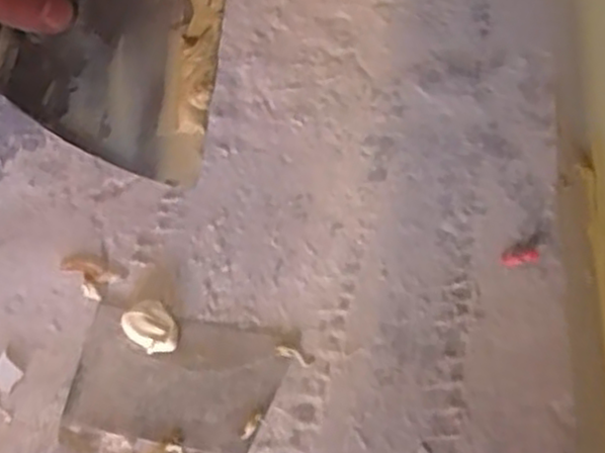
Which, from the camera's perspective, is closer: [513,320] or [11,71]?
[11,71]

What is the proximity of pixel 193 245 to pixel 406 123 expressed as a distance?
18.2 centimetres

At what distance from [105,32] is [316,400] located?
0.262 m

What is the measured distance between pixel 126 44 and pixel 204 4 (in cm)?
3.9

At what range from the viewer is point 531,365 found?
48.7 cm

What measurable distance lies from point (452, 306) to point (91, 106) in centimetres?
28.0

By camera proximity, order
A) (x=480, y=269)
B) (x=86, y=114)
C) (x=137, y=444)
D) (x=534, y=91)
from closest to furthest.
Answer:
(x=86, y=114) → (x=137, y=444) → (x=480, y=269) → (x=534, y=91)

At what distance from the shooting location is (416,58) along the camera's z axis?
581 millimetres

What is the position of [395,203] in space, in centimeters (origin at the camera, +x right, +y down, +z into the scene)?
(6.6, -1.7, 52.8)

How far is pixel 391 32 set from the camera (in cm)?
59.2

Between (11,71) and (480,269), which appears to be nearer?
(11,71)

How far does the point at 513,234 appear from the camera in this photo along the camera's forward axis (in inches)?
20.45

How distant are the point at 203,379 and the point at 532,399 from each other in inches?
8.09

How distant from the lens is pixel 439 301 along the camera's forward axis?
0.502 meters

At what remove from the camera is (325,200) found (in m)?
0.529

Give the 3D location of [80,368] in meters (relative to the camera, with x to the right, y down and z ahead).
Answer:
(-0.136, 0.085, 0.478)

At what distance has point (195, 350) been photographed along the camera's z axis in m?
0.482

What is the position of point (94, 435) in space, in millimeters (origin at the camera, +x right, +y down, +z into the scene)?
(-123, 121, 465)

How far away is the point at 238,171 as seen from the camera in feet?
1.763

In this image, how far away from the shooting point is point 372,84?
1.866 ft

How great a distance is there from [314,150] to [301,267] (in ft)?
0.301

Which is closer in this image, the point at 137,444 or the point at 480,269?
the point at 137,444

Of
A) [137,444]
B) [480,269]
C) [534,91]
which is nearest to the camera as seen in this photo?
[137,444]
